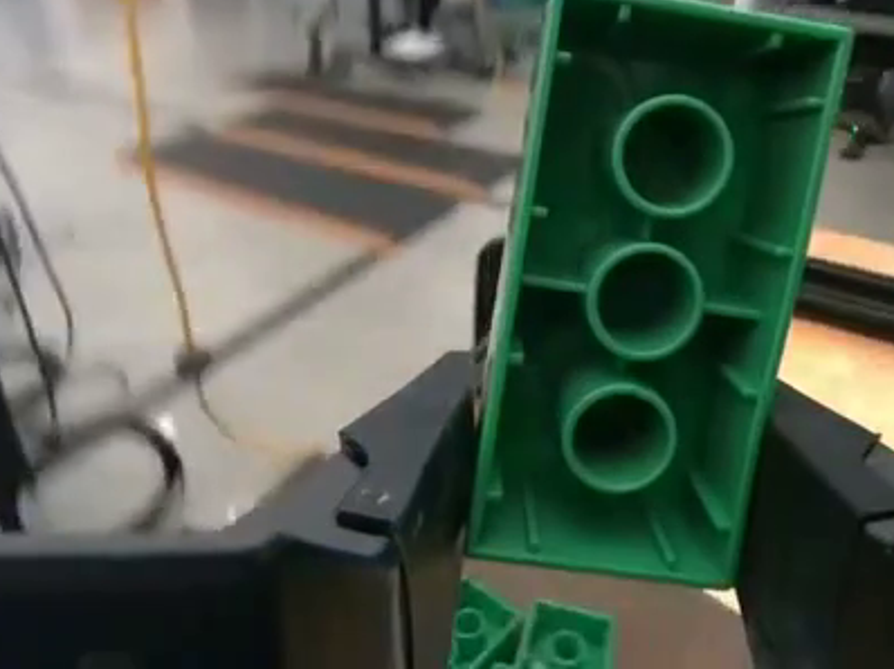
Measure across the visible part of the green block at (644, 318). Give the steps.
Real size ≈ 6.5 cm
Edge pixels: (597, 572), (703, 2)
Size in pixels = √((703 - 597)² + (572 - 2)²) = 580 px
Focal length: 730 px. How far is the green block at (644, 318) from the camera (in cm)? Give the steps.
Depth = focal length × real size / size in pixels = 730 × 6.5 / 580 = 8.2 cm
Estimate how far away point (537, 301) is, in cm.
9.0
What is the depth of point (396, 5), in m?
4.231
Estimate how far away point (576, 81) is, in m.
0.087
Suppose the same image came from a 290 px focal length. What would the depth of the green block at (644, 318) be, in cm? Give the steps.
Depth = focal length × real size / size in pixels = 290 × 6.5 / 580 = 3.2 cm
